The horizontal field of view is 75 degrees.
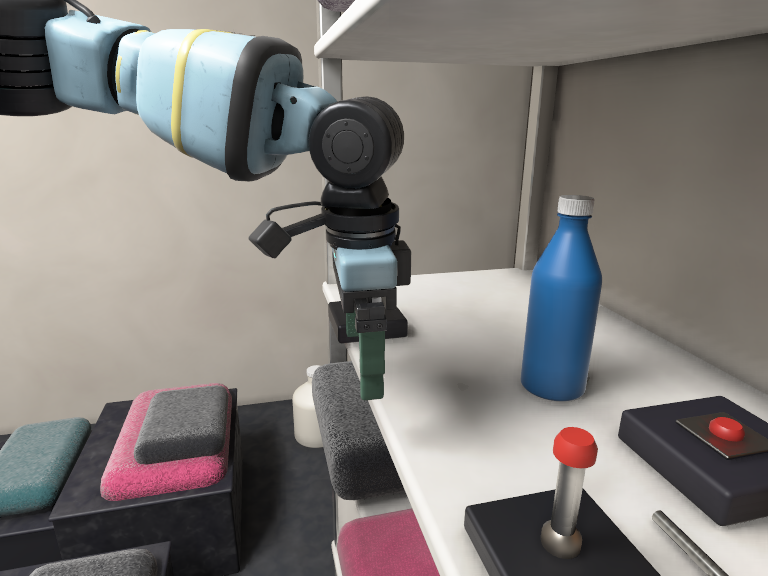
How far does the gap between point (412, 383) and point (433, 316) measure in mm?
213

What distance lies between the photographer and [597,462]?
0.456m

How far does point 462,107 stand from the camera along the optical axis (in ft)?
6.377

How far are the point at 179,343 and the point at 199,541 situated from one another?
87.8 cm

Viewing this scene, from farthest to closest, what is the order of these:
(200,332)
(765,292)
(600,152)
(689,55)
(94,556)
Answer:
1. (200,332)
2. (94,556)
3. (600,152)
4. (689,55)
5. (765,292)

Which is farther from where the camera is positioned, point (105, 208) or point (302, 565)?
point (105, 208)

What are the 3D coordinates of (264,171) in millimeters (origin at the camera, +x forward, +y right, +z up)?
(439, -105, 102)

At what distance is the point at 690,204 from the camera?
2.138ft

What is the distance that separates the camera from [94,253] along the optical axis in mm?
1786

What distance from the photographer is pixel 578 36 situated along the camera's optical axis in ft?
1.885

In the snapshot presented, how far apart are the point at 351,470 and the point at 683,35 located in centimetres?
66.8

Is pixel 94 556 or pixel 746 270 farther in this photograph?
pixel 94 556

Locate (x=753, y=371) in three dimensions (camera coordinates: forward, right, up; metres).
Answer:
(0.584, 0.431, -0.097)

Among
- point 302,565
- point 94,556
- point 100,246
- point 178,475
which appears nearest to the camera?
point 94,556

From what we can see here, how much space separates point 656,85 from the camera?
0.692 m

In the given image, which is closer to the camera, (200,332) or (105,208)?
(105,208)

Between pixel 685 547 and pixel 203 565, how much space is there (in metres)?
1.282

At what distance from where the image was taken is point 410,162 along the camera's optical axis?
196.2 centimetres

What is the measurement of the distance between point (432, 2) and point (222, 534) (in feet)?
4.307

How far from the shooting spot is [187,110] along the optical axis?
39.2 centimetres

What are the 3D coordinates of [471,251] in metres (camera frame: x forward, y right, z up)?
(2.151, 0.376, 0.157)

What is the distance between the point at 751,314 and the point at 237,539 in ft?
4.211

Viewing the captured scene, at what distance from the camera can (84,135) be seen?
1.664 meters
